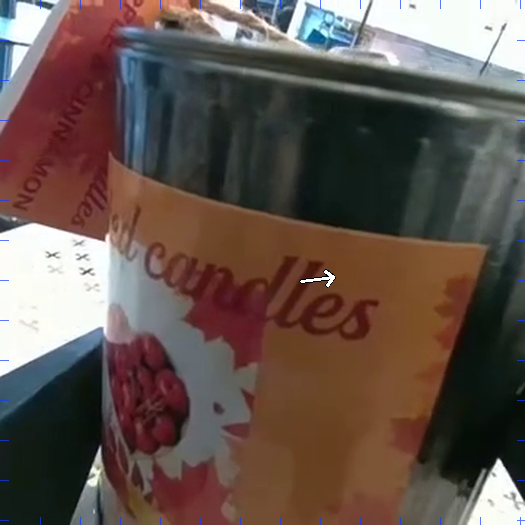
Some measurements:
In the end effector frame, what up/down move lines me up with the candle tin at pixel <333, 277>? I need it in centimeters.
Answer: up by 3.6
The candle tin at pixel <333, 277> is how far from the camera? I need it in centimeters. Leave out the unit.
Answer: 5.1
